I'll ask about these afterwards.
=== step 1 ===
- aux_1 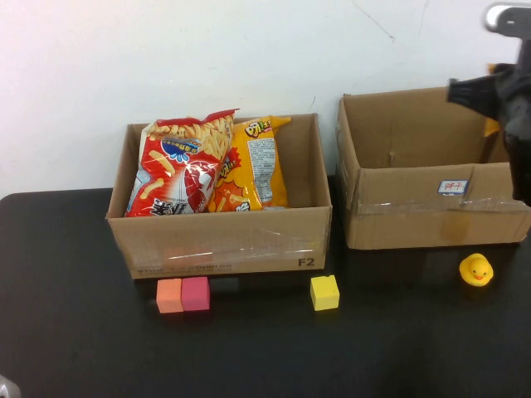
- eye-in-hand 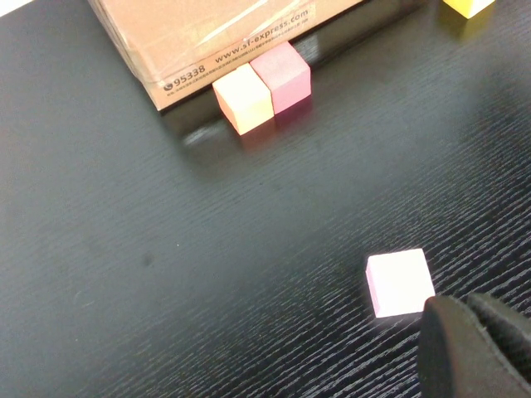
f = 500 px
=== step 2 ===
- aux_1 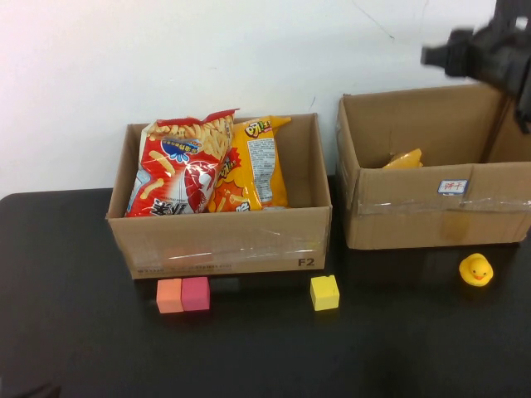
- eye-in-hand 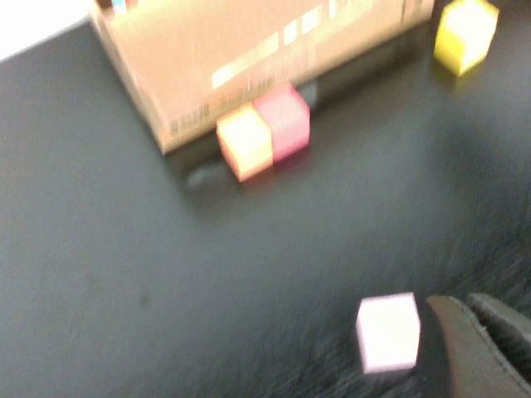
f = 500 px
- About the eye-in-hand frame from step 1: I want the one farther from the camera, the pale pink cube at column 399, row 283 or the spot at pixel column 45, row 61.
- That's the spot at pixel column 45, row 61.
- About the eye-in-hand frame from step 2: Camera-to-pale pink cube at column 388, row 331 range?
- The camera is 34.9 cm from the pale pink cube at column 388, row 331.
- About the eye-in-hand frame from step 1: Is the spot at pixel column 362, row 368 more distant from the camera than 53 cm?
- no
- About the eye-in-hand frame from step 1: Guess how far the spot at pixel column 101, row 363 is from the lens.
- I'd say 36.4 cm.
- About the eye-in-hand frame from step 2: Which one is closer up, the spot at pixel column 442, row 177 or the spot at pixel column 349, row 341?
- Going with the spot at pixel column 349, row 341.
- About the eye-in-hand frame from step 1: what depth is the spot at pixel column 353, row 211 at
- Around 39.1 cm.
